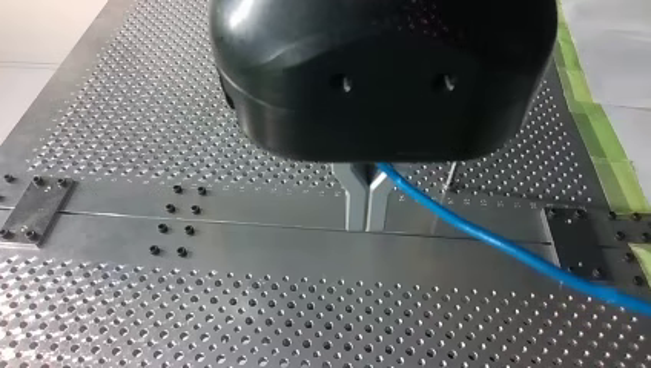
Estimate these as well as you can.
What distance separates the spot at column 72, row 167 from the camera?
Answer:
598 mm.
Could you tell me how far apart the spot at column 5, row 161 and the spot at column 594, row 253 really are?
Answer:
728 mm.
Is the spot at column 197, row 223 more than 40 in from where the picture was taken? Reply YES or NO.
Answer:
NO.
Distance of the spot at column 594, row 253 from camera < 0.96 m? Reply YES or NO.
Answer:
YES.
